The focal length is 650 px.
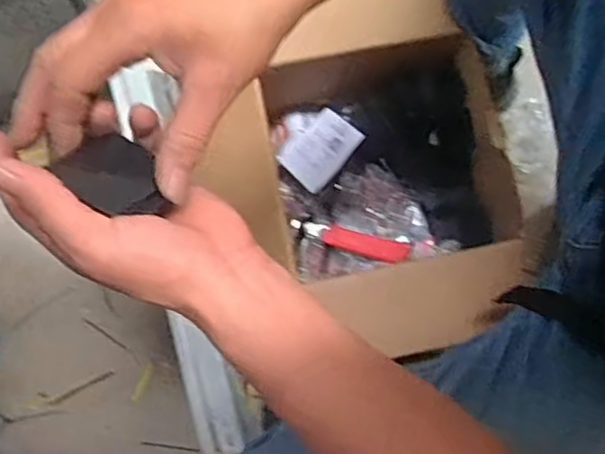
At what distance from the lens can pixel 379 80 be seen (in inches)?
35.16

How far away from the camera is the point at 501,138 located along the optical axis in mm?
760

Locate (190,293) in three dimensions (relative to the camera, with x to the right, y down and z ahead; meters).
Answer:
(-0.058, 0.034, 0.334)

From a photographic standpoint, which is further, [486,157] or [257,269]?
[486,157]

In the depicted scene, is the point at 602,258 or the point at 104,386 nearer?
the point at 602,258

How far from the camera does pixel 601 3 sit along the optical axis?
0.537 metres

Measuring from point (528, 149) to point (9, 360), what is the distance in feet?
2.575

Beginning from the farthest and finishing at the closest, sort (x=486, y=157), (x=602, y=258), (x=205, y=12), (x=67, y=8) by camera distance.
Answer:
(x=486, y=157) > (x=67, y=8) > (x=602, y=258) > (x=205, y=12)

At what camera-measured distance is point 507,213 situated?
2.766 feet

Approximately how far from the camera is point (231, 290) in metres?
0.343

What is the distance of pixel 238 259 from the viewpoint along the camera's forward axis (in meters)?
0.351

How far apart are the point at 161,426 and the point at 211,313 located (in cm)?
59.8

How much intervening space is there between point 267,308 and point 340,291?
0.398 meters

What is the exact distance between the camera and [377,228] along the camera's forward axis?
2.946 ft

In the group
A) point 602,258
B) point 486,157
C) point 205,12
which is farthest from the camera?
point 486,157

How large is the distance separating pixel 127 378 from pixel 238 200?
0.348 m

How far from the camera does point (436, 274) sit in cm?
74.2

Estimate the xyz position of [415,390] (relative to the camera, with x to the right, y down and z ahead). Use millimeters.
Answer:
(66, 95, 376)

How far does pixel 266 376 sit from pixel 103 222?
0.383ft

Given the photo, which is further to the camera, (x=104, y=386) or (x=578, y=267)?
(x=104, y=386)

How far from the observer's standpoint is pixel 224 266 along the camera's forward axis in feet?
1.132

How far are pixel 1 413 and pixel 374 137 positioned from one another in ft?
2.079

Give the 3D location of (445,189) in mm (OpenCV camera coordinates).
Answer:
(193, -50, 874)
